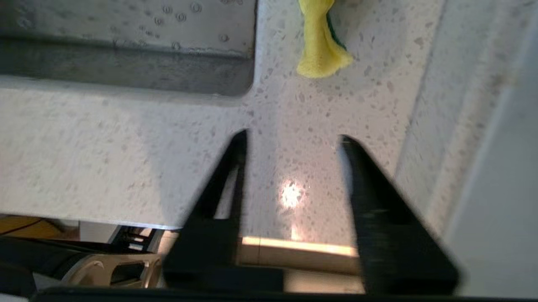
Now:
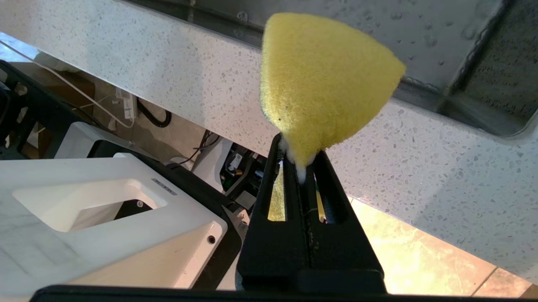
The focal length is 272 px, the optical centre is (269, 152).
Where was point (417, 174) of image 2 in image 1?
[167, 171]
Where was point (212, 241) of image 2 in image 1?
out of view
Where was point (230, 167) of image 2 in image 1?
hidden
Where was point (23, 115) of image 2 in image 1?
out of view
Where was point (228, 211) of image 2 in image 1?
[43, 276]
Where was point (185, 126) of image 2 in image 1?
hidden
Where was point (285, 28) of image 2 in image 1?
moved
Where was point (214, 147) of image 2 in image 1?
hidden
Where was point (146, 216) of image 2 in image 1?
out of view
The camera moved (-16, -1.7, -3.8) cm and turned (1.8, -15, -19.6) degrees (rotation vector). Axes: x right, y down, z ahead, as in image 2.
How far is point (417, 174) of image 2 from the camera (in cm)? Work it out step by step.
Same point in image 1: (167, 171)
Lens distortion: small
With the camera's turn undone = (167, 171) rotated by (-1.8, 15, 19.6) degrees = (239, 156)
Shift in x = 239 - 417 = -178 px
Pixels from centre = 239 - 269 = -30 px
Depth = (focal length * move right - pixels from centre * move ahead) / shift = (272 * (-16) - (-30) * (-3.8)) / (-178) = (-4352 - 114) / (-178) = -4466 / (-178) = 25.1 cm
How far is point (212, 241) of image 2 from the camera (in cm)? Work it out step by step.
Same point in image 1: out of view, so can't triangulate
Depth by eye ~ 39.3 cm
